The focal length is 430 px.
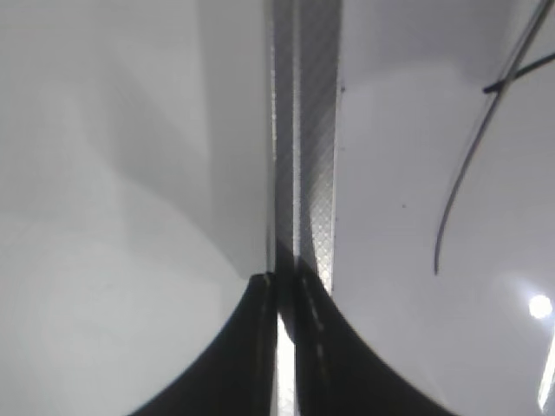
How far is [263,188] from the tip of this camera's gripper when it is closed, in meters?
0.04

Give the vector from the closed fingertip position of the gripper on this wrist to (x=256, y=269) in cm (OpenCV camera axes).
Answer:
(-1.0, -1.1, 1.8)

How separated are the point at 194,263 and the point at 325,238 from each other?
0.154ft

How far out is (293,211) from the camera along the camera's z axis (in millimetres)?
111

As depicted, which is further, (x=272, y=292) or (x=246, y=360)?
(x=272, y=292)

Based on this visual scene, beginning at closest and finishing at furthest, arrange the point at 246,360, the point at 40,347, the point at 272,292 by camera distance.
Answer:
the point at 246,360 → the point at 272,292 → the point at 40,347

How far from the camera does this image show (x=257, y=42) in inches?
4.23

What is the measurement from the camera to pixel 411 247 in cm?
12.5

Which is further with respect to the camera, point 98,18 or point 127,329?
point 127,329

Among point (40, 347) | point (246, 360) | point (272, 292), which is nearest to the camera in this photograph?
point (246, 360)

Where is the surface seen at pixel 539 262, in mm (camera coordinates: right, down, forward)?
(80, 21, 131)

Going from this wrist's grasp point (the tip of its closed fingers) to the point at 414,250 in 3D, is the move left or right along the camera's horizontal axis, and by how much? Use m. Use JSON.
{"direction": "right", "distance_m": 0.037}

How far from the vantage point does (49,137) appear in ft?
0.39

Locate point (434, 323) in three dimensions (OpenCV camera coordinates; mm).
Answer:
(50, 41, 137)

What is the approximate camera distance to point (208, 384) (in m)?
0.07

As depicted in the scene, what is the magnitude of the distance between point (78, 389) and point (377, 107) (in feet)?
0.46

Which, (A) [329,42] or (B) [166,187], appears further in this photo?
(B) [166,187]

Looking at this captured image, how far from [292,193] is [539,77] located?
0.227 feet

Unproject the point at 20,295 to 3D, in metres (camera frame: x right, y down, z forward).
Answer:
(-0.083, 0.033, 0.138)

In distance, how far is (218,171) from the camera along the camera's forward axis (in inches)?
4.96

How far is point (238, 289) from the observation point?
142mm

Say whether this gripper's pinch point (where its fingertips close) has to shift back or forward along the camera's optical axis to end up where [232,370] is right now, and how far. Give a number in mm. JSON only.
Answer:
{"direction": "back", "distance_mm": 47}

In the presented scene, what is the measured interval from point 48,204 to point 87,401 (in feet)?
0.26

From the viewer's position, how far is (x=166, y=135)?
122 mm

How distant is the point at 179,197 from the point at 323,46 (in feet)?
0.20

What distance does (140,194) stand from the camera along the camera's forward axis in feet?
0.42
